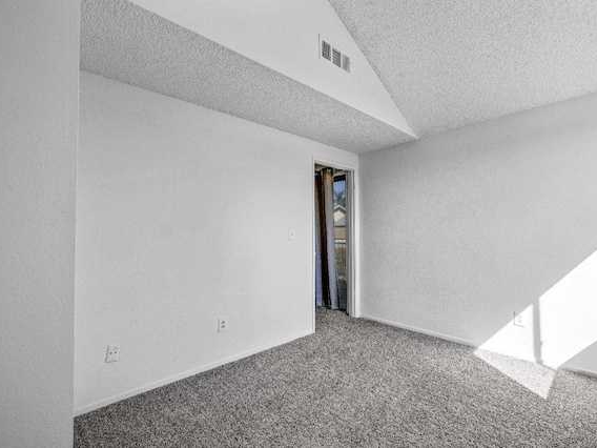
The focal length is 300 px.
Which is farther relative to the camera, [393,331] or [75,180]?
[393,331]

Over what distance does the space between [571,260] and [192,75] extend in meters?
3.03

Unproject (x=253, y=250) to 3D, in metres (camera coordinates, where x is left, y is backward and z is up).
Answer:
(0.39, -2.69, -0.24)

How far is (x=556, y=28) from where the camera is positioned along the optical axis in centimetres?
176

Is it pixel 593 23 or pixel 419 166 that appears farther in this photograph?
pixel 419 166

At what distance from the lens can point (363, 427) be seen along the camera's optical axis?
1612 mm

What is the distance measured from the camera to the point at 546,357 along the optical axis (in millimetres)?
2298

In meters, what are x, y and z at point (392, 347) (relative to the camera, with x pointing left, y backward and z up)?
(-0.87, -2.71, -1.14)

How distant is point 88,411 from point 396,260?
2.90 m

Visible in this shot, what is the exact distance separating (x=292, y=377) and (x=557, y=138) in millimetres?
2769

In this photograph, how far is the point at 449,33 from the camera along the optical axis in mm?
1975

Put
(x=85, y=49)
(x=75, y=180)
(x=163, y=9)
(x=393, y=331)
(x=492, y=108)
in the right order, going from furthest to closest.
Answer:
(x=393, y=331) → (x=492, y=108) → (x=85, y=49) → (x=163, y=9) → (x=75, y=180)

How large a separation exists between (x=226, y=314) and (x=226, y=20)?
205cm

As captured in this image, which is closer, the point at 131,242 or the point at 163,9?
the point at 163,9

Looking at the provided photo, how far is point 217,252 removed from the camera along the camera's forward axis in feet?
8.04

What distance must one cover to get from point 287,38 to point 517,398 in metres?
2.73

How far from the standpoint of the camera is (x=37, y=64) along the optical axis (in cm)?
101

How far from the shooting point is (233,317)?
2543 millimetres

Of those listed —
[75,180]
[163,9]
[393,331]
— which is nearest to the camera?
[75,180]

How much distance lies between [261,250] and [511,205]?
2.24m

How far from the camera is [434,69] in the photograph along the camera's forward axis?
2.26m

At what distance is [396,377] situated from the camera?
2.15m

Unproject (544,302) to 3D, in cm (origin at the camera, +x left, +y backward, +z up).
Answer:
(-200, -231, -63)
